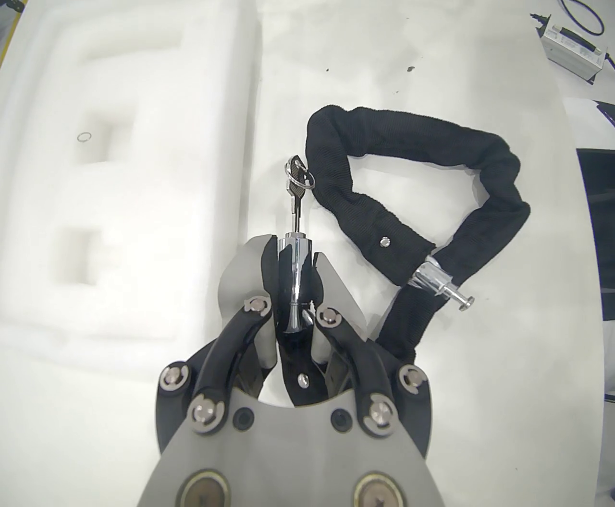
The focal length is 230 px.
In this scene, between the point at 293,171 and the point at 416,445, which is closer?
the point at 416,445

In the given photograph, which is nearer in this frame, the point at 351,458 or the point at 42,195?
the point at 351,458

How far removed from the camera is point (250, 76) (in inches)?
7.37

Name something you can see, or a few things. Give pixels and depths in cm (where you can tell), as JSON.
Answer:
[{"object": "key", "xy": [294, 186], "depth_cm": 12.2}, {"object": "black sleeved chain", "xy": [431, 144]}, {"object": "chrome lock cylinder", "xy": [294, 269], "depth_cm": 11.5}, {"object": "small grey box", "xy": [571, 49]}]

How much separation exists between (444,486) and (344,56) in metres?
0.336

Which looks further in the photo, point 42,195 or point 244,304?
point 42,195

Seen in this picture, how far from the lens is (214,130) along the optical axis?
147mm

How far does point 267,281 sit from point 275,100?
0.547 feet

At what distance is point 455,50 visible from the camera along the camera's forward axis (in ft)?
0.585

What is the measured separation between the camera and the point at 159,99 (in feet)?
0.525

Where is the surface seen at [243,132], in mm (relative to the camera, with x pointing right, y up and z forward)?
(-39, 98, 178)

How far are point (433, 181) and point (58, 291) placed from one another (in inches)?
11.01

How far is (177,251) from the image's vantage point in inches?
5.53

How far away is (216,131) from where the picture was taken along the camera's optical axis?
0.481 feet

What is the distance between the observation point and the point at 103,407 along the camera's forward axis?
6.66 inches

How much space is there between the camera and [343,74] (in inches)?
7.28

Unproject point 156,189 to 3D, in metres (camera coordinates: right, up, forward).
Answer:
(-0.091, 0.045, 0.150)

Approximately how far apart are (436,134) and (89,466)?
0.367 metres
